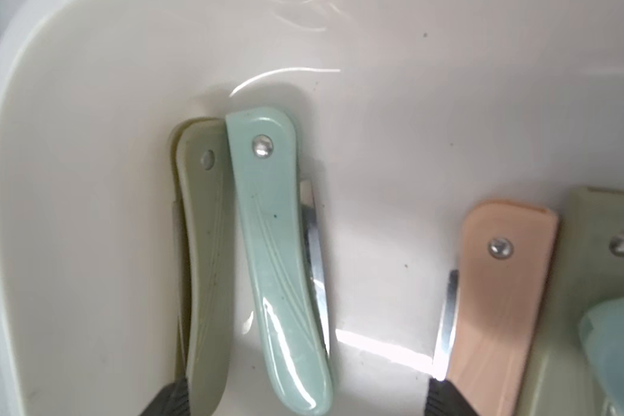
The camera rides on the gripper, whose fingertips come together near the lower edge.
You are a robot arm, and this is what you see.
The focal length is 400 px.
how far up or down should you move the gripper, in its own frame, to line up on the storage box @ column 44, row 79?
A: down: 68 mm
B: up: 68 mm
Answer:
B
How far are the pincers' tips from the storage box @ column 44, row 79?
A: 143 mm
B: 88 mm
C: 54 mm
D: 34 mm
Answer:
B
